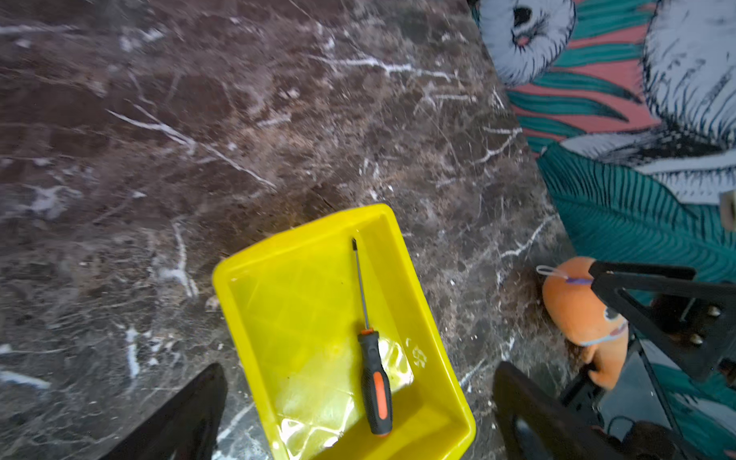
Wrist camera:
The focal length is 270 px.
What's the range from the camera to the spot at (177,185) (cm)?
Maybe 27 cm.
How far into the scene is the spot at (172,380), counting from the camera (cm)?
Approximately 24 cm.
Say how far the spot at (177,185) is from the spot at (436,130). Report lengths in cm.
They're about 37 cm apart.
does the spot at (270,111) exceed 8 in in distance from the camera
Yes
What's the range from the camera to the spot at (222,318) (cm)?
Close to 27 cm.
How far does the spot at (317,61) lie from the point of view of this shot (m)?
Maybe 0.38 m.
